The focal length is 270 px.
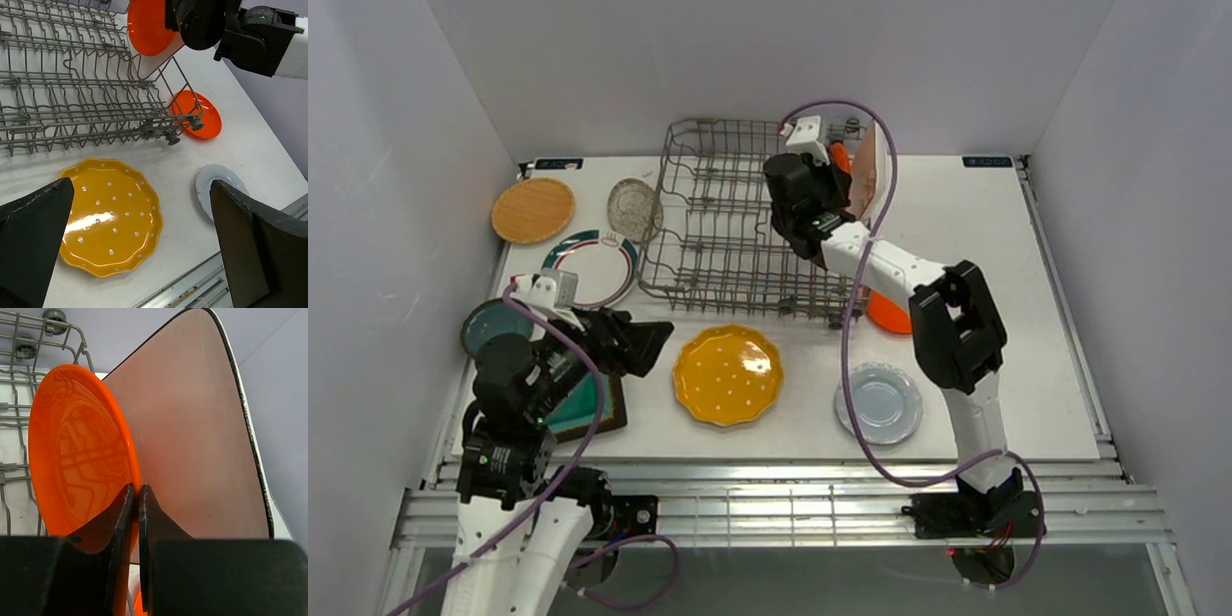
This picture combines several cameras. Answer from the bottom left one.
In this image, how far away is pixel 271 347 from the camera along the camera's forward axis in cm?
54.2

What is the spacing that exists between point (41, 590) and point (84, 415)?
0.17m

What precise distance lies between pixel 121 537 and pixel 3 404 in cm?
32.1

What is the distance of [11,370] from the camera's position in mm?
358

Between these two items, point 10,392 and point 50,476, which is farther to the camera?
point 10,392

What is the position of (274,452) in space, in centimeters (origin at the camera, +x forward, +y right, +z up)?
(56.6, 25.3, 2.0)

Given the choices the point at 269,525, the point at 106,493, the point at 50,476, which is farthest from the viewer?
the point at 50,476

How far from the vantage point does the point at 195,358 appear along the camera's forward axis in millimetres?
157

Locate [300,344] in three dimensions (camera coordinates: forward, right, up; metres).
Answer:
(0.499, 0.274, 0.219)

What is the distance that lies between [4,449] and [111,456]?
0.21 meters

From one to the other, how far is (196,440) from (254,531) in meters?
0.06

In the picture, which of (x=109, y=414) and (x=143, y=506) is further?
(x=109, y=414)

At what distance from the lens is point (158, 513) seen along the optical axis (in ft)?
0.33

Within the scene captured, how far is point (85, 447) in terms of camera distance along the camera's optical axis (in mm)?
194

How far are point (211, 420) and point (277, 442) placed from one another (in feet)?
1.52

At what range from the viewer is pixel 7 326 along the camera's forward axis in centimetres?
31.4

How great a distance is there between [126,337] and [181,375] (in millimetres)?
293

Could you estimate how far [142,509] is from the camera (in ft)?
0.34

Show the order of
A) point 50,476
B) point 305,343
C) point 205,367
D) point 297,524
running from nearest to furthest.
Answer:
1. point 205,367
2. point 50,476
3. point 305,343
4. point 297,524

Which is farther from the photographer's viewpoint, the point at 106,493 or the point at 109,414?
the point at 106,493

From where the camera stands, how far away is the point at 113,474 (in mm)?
177

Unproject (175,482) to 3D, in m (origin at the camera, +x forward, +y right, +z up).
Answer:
(0.177, 0.014, -0.014)

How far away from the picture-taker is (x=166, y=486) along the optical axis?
0.18 metres
